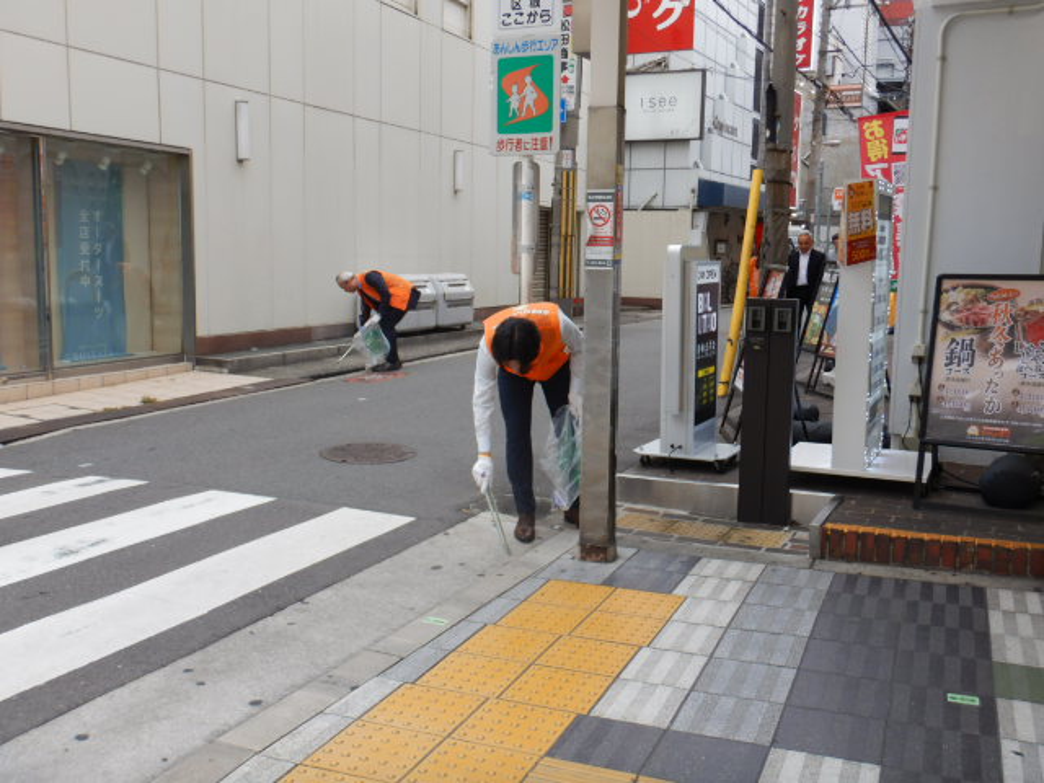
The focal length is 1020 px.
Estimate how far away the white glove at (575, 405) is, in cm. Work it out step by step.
Edges: (577, 391), (577, 422)
Real span ≈ 15.4 cm
Span in pixels = 422 − 391 = 31 px
Distance = focal length × real span ÷ span in pixels = 1020 × 15.4 ÷ 31 = 506.7 cm
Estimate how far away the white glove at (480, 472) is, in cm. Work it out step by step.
Edges: (485, 455), (483, 493)
Real span ≈ 18.4 cm
Span in pixels = √((485 − 483)² + (493 − 455)²) = 38 px
Distance = focal length × real span ÷ span in pixels = 1020 × 18.4 ÷ 38 = 493.9 cm
